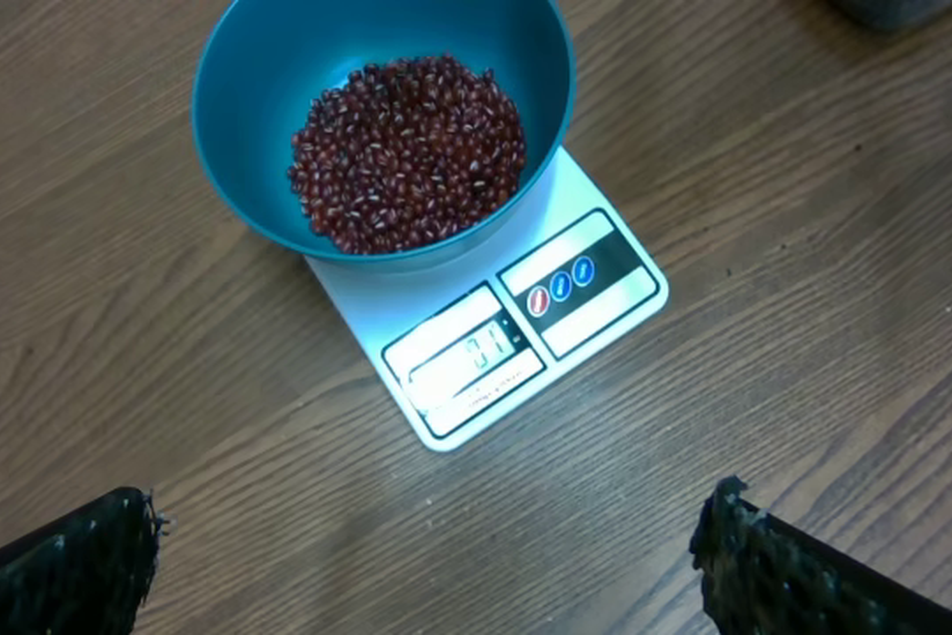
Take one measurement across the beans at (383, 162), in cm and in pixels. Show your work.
Physical size ≈ 12.1 cm
Edge pixels: (301, 204), (510, 100)
Size in the image = √((510 − 301)² + (204 − 100)²) = 233 px
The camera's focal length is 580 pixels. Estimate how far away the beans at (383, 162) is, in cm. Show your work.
Depth = focal length × physical size / size in the image = 580 × 12.1 / 233 = 30.1 cm
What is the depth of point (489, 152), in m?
0.284
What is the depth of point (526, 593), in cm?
28.1
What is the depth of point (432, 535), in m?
0.292
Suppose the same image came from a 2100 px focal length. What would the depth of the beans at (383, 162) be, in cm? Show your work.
Depth = focal length × physical size / size in the image = 2100 × 12.1 / 233 = 109.1 cm
